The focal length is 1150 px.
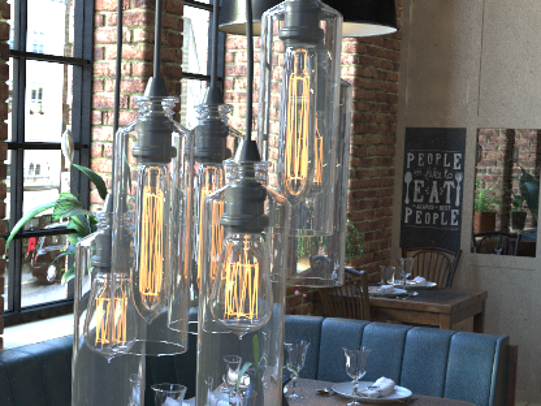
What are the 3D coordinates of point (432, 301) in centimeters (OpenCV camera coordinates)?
(83, 51, 617)

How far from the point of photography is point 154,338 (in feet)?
3.59

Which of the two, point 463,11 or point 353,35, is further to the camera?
point 463,11

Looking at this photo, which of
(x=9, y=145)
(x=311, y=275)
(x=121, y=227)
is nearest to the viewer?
(x=121, y=227)

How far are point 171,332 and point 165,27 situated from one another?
369cm

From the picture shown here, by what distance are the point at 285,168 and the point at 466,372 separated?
11.3 feet

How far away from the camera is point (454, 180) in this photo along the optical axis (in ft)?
24.2

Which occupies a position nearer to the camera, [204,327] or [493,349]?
[204,327]

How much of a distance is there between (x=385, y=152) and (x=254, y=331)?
6367 mm

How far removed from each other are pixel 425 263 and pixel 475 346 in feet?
9.94

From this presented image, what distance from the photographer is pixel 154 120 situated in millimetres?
1101

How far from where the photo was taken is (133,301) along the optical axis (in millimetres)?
1093

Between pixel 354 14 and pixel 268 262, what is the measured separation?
228 cm

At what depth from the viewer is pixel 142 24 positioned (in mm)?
4538

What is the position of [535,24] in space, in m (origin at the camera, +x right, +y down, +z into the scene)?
(1.54, -1.06, 7.16)

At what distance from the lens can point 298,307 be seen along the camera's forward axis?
20.2ft

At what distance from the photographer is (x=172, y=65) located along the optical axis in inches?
187

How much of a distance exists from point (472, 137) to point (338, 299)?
71.6 inches

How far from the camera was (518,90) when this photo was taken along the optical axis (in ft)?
23.7

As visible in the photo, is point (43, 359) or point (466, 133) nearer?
point (43, 359)

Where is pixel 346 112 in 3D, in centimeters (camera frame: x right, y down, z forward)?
(8, -9, 124)

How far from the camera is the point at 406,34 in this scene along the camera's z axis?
7458 mm

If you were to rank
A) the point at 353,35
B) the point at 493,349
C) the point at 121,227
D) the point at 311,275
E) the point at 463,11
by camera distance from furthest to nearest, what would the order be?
the point at 463,11 → the point at 493,349 → the point at 353,35 → the point at 311,275 → the point at 121,227
